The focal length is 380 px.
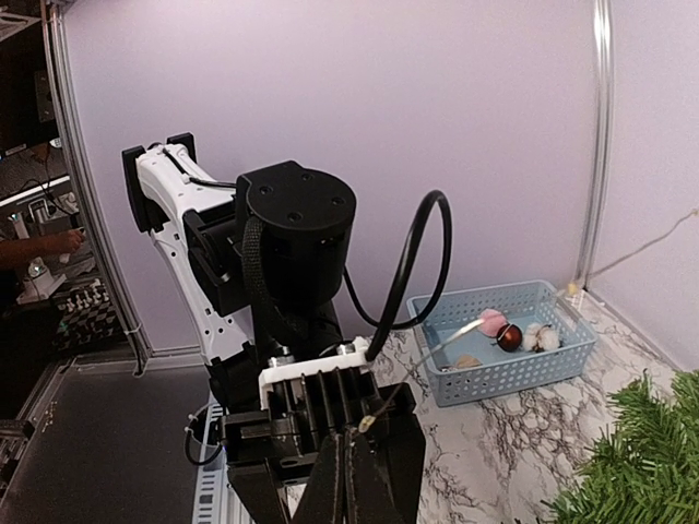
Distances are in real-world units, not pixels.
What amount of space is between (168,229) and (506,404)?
550 millimetres

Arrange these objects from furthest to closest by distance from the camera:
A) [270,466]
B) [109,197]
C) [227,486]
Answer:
[109,197] → [227,486] → [270,466]

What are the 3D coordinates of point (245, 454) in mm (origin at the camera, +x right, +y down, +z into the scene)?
(-43, 89, 151)

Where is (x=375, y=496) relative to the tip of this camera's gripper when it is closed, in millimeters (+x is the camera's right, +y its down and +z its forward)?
(6, -5, -30)

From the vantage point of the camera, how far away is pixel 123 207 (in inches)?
23.42

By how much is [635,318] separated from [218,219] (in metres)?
0.83

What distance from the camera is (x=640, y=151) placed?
1.874 ft

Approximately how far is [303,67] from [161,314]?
53.3 centimetres

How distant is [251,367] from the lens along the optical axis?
0.47m

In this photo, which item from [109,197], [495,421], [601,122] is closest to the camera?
[495,421]

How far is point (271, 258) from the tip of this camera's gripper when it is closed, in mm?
112

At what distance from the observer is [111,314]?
84.0 cm

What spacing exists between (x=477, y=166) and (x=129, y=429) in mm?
788

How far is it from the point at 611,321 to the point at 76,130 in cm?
109.8

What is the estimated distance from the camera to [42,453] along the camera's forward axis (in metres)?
0.46

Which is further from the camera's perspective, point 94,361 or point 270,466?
point 94,361

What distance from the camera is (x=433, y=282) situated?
746 mm

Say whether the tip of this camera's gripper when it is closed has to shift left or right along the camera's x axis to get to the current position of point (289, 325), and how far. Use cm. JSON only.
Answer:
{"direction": "left", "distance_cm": 2.8}

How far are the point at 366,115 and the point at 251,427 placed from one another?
54.9cm

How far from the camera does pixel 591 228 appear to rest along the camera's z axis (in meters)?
0.75

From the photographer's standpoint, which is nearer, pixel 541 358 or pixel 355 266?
pixel 541 358

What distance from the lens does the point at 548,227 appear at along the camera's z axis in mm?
747

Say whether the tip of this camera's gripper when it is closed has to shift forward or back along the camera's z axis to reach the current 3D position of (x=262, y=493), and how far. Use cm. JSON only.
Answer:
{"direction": "forward", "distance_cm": 4.9}

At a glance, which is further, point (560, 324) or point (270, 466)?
point (560, 324)

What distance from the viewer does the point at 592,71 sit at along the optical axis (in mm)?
612

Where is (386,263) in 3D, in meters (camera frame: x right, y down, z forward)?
(0.088, 0.008, 0.720)

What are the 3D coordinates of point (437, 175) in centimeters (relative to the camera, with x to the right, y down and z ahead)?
(17.8, -15.3, 66.2)
